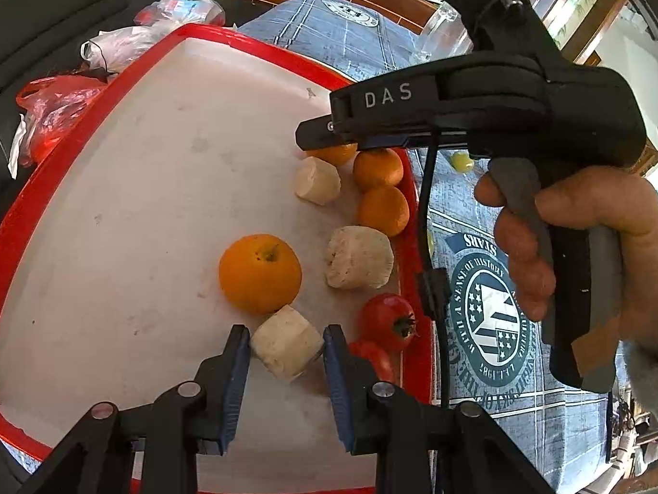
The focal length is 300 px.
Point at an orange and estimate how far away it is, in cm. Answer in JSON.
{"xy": [258, 270], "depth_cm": 11.6}
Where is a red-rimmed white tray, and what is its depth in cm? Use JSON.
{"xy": [77, 309], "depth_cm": 10.5}
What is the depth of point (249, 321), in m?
0.134
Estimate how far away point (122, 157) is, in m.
0.143
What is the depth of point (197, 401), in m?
0.072
